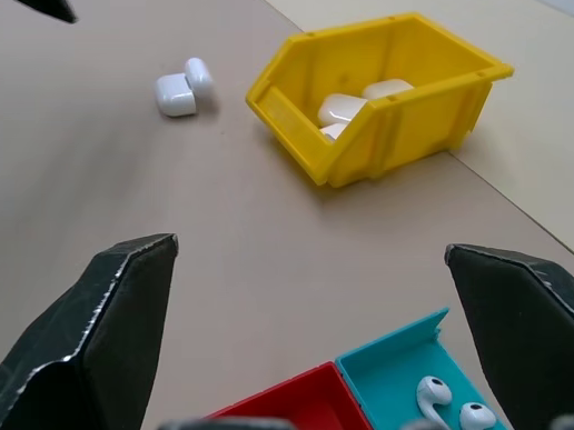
Between the earbuds seen at (434, 391) and point (566, 19), which is at greater depth?
(A) the earbuds seen at (434, 391) (B) point (566, 19)
Answer: B
Tell me the distance between point (348, 268) and point (148, 353).
(A) 346 millimeters (B) 211 millimeters
Answer: B
Which object, point (308, 389) or point (348, 268), has more distance to the camera?
(A) point (348, 268) (B) point (308, 389)
Answer: A
Estimate how far from the lens point (287, 47) is.
(A) 634 millimeters (B) 190 millimeters (C) 347 millimeters (D) 1159 millimeters
Answer: C
Out of point (310, 165) and point (148, 353), which is closer in?
(A) point (148, 353) (B) point (310, 165)
Answer: A
What distance is point (118, 199) from the camera at?
(A) 310 millimeters (B) 188 millimeters
Answer: A
how far away is the earbuds seen at (434, 391) from point (308, 389)
(A) 62 millimeters (B) 111 millimeters
Answer: A
